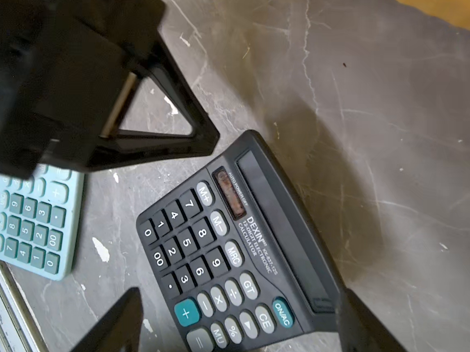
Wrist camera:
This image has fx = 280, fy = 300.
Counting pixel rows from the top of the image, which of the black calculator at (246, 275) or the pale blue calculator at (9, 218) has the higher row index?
the black calculator
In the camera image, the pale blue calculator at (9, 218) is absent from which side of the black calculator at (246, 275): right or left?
right
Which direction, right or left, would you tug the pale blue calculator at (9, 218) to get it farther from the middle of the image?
left
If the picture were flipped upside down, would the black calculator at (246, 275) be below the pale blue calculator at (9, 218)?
no
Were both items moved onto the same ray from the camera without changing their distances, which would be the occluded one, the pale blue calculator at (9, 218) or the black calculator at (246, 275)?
the pale blue calculator
